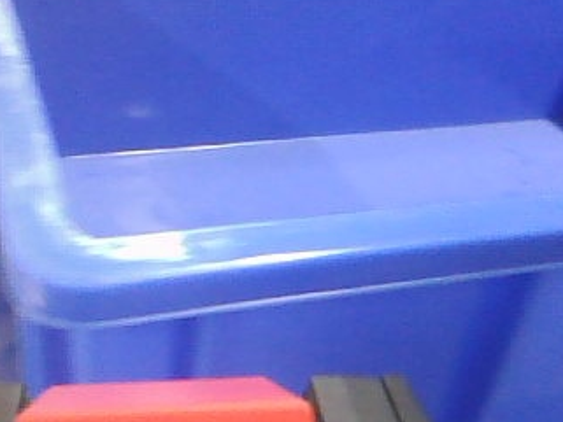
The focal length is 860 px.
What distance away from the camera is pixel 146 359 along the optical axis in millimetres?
234

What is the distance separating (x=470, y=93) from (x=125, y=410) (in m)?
0.574

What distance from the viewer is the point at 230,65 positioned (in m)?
0.555

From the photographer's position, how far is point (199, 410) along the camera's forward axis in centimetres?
9.6

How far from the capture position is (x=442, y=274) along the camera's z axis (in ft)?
0.779

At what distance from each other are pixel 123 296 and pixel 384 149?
1.388 ft

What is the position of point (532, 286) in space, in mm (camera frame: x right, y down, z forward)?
(73, 22, 270)

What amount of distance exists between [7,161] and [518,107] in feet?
1.631

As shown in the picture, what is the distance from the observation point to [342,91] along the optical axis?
0.598 m

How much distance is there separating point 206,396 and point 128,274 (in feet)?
0.352

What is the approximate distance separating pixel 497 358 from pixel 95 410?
21.2 centimetres

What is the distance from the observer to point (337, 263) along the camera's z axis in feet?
0.730

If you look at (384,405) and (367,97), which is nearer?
(384,405)

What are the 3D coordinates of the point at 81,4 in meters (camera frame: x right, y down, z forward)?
(-0.116, -0.121, 0.497)

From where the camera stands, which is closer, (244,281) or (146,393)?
(146,393)

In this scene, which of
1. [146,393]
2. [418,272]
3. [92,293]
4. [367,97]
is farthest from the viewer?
[367,97]

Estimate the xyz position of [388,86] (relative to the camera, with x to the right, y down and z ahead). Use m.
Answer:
(0.072, -0.085, 0.610)

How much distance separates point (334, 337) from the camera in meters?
0.255

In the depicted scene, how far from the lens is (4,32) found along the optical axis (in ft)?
1.002

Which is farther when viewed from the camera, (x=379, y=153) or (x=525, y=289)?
(x=379, y=153)

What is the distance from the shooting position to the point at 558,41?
25.30 inches

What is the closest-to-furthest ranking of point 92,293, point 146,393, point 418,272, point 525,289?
point 146,393
point 92,293
point 418,272
point 525,289

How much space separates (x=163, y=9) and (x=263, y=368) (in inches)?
12.64
